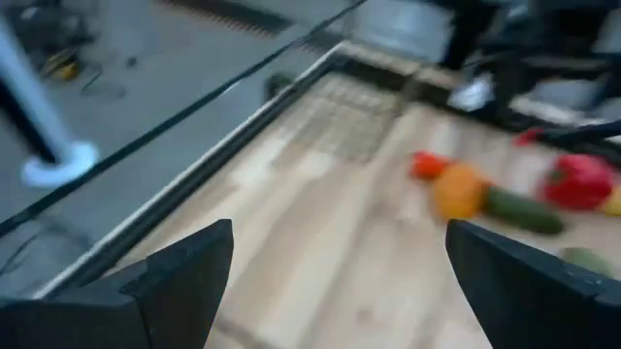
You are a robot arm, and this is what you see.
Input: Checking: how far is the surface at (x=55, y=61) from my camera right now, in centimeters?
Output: Roughly 217.6 centimeters.
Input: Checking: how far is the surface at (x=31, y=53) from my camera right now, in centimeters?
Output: Roughly 222.4 centimeters.
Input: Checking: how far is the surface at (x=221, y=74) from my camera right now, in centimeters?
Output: Roughly 227.9 centimeters.
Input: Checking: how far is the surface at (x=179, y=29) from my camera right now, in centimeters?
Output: Roughly 273.6 centimeters.
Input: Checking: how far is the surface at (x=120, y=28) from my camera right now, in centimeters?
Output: Roughly 265.3 centimeters.
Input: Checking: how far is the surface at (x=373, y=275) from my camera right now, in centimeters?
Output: Roughly 38.5 centimeters.
